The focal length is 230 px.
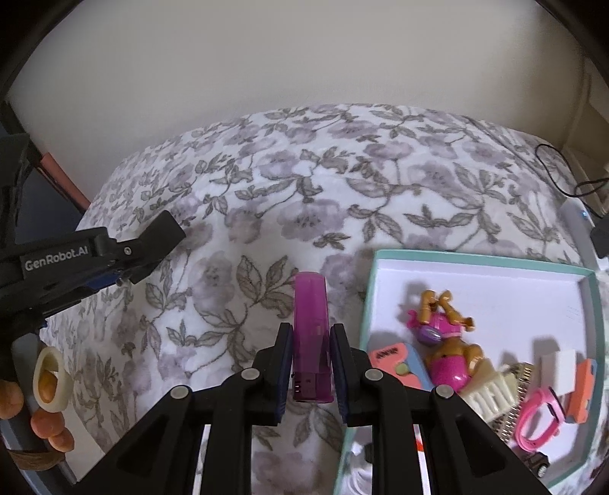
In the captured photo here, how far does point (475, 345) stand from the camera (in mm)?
127

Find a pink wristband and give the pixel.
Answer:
(541, 423)

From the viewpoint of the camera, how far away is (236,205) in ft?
0.95

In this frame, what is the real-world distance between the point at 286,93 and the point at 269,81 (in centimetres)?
4.7

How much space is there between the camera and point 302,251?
238 mm

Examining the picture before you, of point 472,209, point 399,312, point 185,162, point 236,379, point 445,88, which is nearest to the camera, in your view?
point 236,379

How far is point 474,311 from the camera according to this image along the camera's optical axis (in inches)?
6.67

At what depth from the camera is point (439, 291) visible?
18.6cm

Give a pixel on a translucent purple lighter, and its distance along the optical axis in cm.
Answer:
(310, 331), 12.6 cm

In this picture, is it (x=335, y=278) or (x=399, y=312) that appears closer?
(x=399, y=312)

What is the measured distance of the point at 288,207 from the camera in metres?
0.27

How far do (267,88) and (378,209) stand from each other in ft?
1.23

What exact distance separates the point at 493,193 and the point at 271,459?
377 mm

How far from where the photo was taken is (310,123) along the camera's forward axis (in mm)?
352

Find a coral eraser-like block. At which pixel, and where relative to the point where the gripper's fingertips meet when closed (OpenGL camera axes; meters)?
(396, 358), offset (0.061, -0.027, -0.021)

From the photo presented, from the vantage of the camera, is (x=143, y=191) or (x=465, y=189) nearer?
(x=465, y=189)

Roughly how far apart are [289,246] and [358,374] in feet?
0.59

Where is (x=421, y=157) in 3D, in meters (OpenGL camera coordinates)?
(0.151, 0.150, -0.264)

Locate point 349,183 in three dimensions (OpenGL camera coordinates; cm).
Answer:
(4.8, 10.2, -26.6)

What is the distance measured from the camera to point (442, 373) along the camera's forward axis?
0.13m
